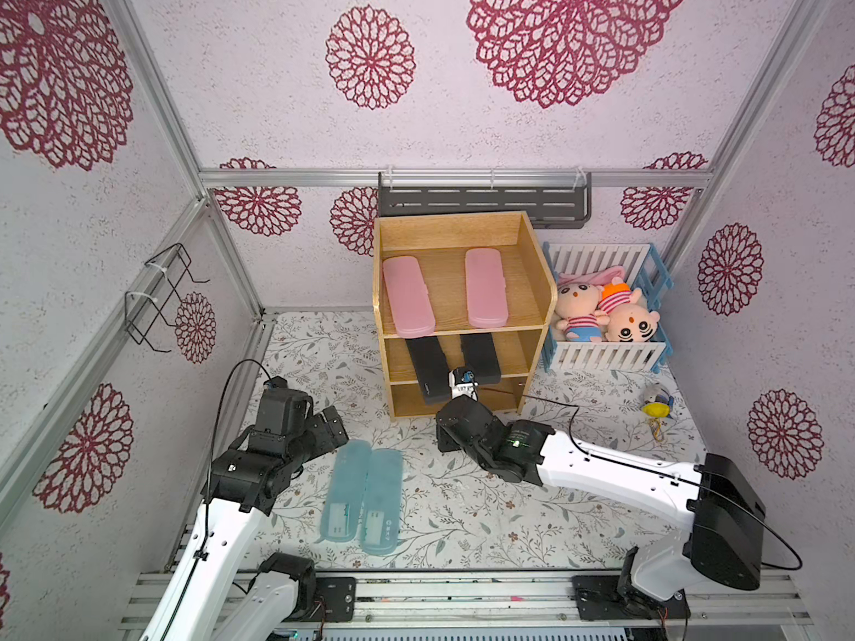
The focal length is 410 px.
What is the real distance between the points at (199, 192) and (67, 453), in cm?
61.7
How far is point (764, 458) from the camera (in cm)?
83.9
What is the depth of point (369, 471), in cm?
90.5
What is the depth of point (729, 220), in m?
0.937
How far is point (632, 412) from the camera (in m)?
1.015
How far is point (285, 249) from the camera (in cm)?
111.8
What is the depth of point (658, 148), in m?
0.927
